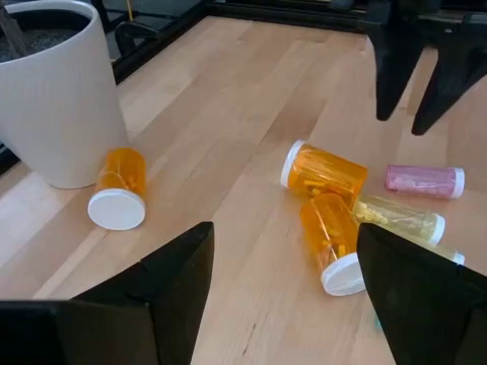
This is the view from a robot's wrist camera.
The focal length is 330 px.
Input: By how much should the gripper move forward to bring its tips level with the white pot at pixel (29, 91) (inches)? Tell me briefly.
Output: 6.0 inches more.
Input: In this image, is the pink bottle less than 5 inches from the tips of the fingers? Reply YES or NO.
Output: NO
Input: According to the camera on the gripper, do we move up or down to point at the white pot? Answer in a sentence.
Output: Shift up, then it points at the white pot.
